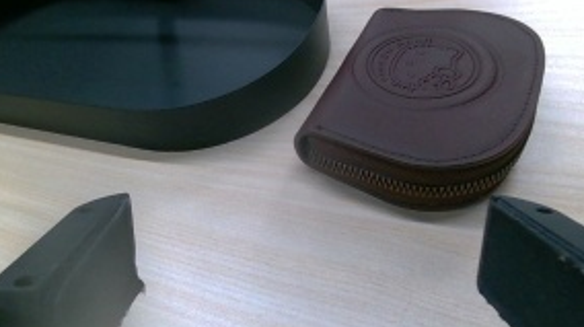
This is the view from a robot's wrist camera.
Q: Is the brown zipped pouch small enough across to fit a 10 cm opening?
A: Yes
Q: What depth does the camera see the brown zipped pouch at? Measure in cm.
A: 18.2
